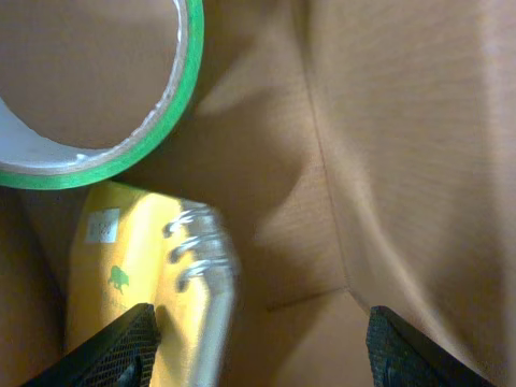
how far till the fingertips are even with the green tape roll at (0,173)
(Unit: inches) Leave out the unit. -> 0.7
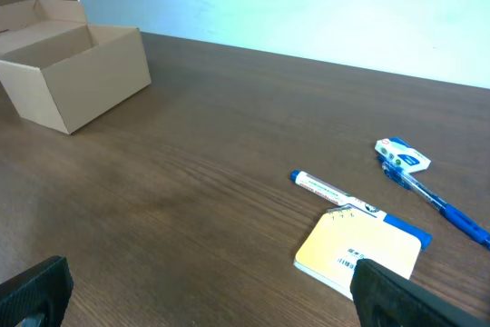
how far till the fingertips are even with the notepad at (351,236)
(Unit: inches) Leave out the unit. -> 5.4
